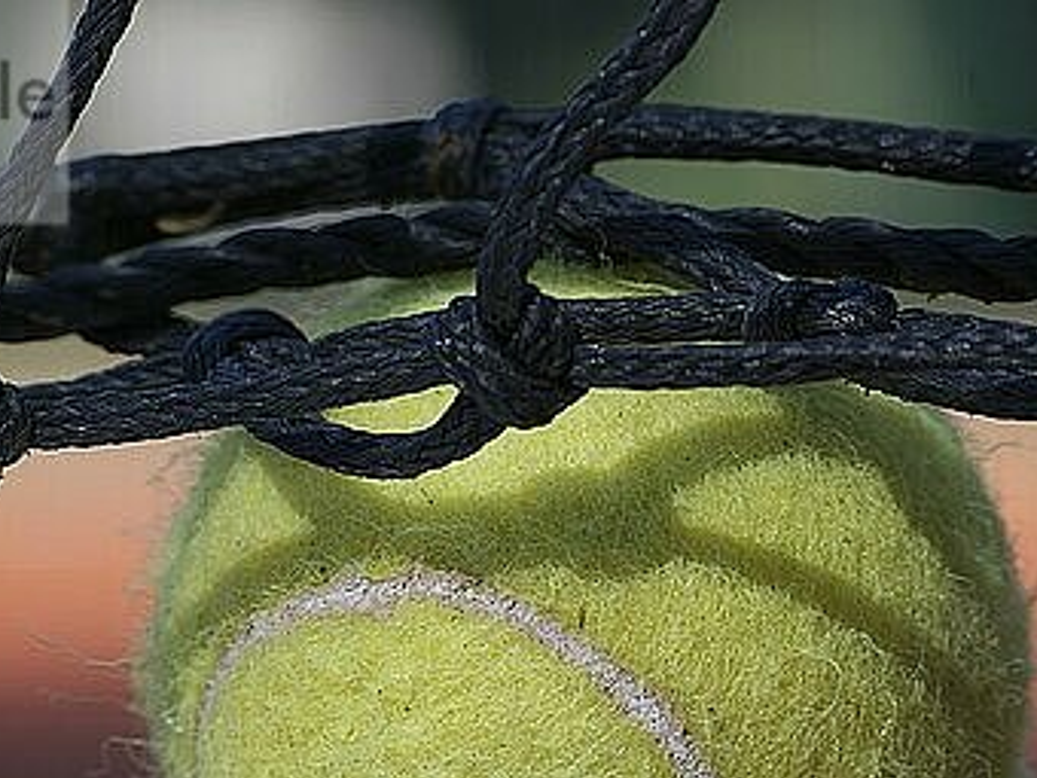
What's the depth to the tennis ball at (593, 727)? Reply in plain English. Approximately 11.7 inches.
